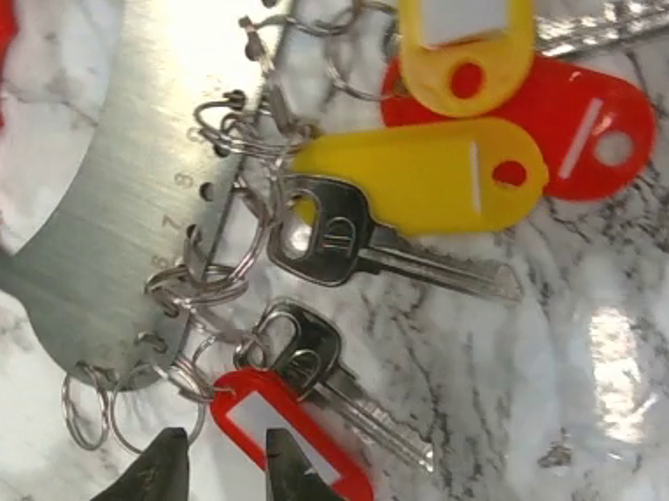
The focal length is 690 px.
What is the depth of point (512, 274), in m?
0.137
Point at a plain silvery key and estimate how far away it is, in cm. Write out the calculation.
Location: (347, 244)
Endpoints: (312, 226), (521, 292)
Apparent size = sqrt((521 - 312)^2 + (292 - 226)^2) = 219 px
Physical size: about 4.4 cm
Distance = focal length * physical size / apparent size = 690 * 4.4 / 219 = 13.9 cm
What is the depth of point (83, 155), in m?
0.159
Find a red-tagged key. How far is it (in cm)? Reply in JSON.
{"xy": [254, 403], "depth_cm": 16.3}
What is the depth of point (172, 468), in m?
0.126
